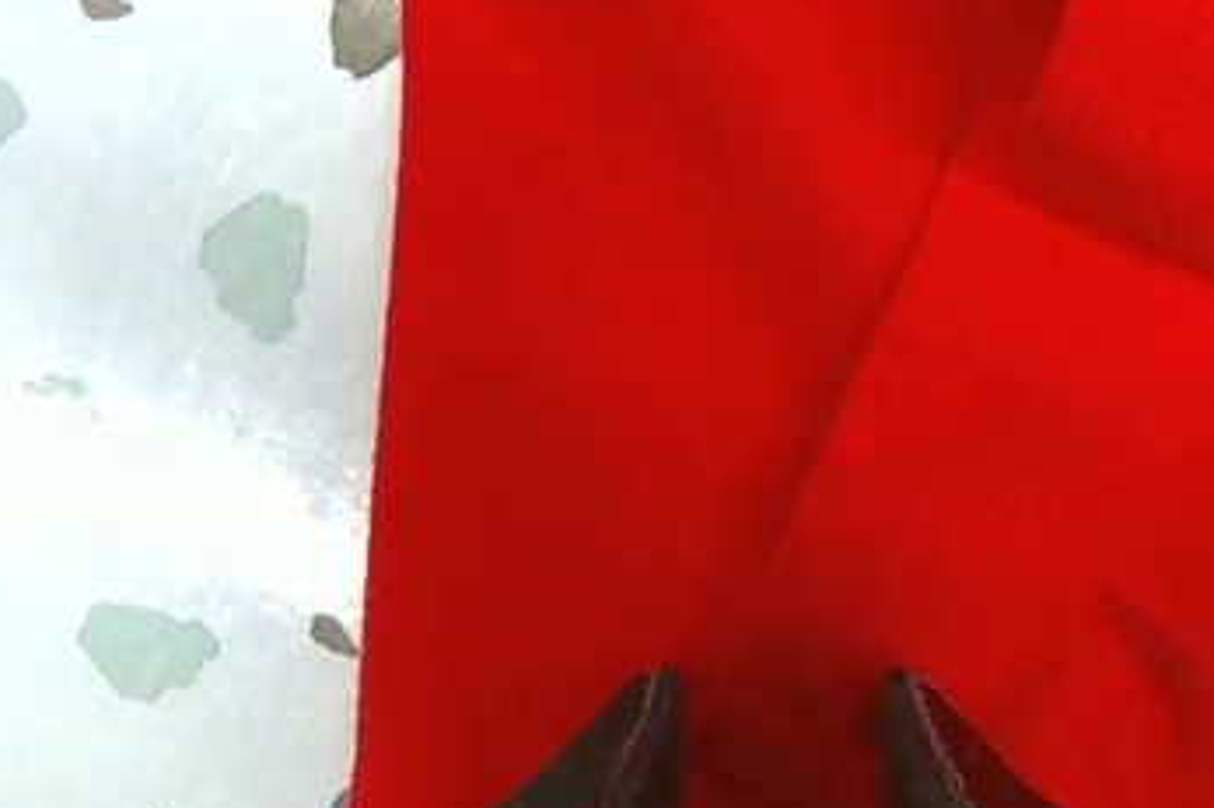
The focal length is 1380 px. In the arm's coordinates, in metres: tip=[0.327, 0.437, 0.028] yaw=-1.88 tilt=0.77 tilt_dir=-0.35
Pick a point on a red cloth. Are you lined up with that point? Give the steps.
Red cloth: at (1170, 215)
Spot straight below the gripper: (777, 705)
Error right in the image ≈ 0.039 m
Error up in the image ≈ 0.051 m
Image right, in the arm's axes = (cos(yaw), sin(yaw)) = (cos(-1.88), sin(-1.88)) = (-0.304, -0.953)
Image up, in the arm's axes = (-sin(yaw), cos(yaw)) = (0.953, -0.304)
Move = error right * image right + error up * image up = 0.039 * (-0.304, -0.953) + 0.051 * (0.953, -0.304) = (0.037, -0.053) m
Goal = tip + move = (0.327, 0.437) + (0.037, -0.053) = (0.364, 0.384) m
Length of the move = sqrt(0.037^2 + (-0.053)^2) = 0.065 m
Lined up (within 0.02 m)? 0.065 >= 0.02, so no
